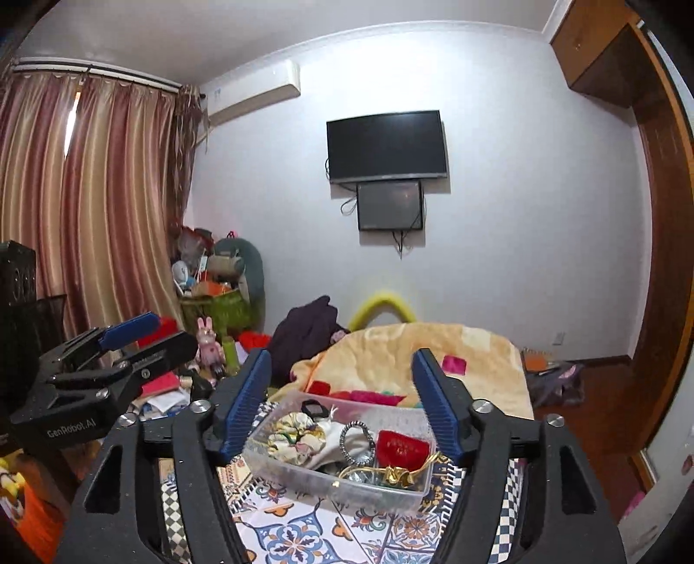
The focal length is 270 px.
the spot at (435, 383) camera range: 9 centimeters
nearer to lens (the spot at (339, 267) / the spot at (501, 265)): the spot at (501, 265)
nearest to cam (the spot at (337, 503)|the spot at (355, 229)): the spot at (337, 503)
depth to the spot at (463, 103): 126 centimeters
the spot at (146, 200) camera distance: 150 centimeters
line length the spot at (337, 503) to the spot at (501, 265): 158 centimeters
